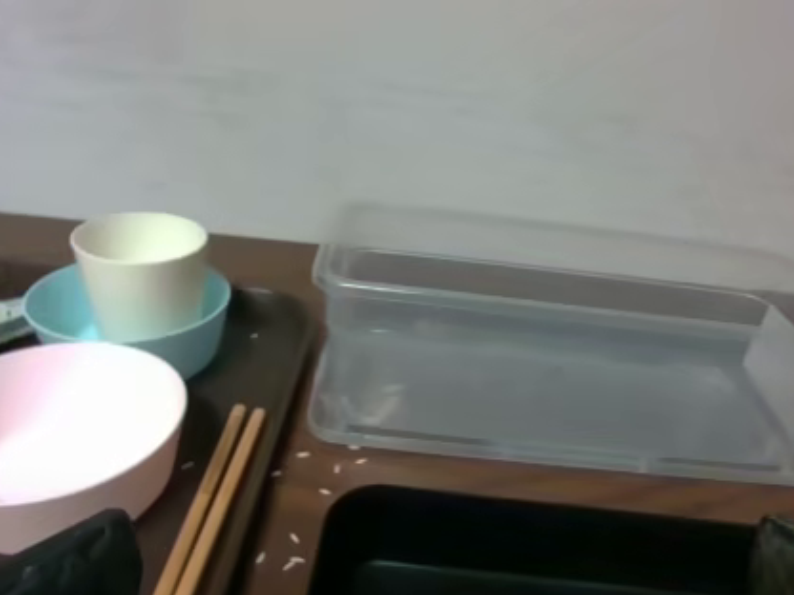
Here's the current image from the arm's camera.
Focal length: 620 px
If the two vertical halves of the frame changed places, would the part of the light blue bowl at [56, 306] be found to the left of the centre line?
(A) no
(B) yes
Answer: (A)
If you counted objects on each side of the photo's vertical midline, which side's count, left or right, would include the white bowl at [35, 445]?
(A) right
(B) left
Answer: (B)
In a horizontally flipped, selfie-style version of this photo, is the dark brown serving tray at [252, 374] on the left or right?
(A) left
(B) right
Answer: (B)
